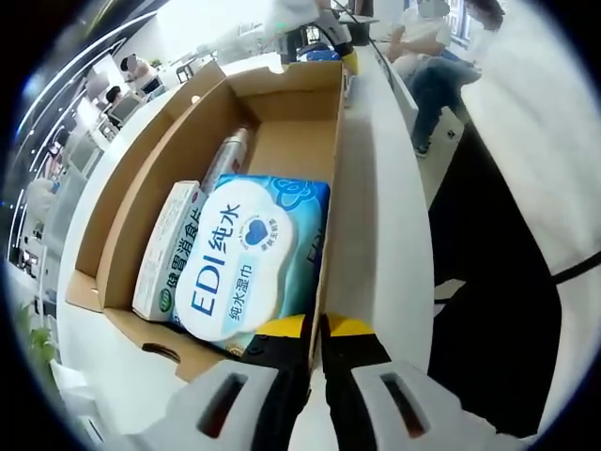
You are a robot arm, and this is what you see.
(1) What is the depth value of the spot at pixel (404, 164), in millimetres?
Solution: Approximately 204 millimetres.
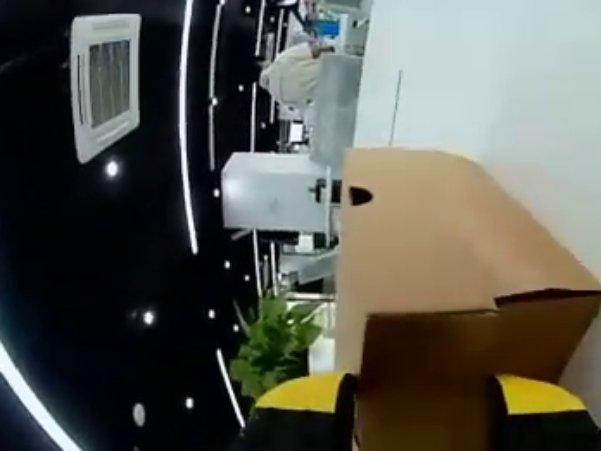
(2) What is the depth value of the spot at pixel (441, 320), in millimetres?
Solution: Approximately 91 millimetres.
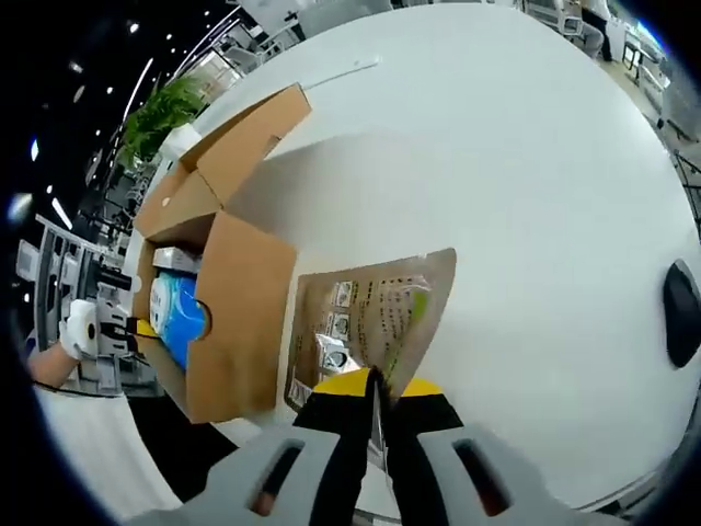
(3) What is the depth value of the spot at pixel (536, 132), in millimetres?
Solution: Approximately 148 millimetres.
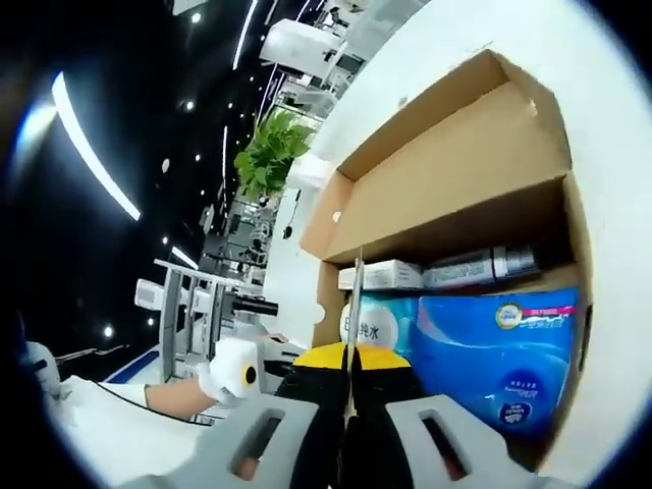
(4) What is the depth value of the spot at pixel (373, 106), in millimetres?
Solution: Approximately 515 millimetres.
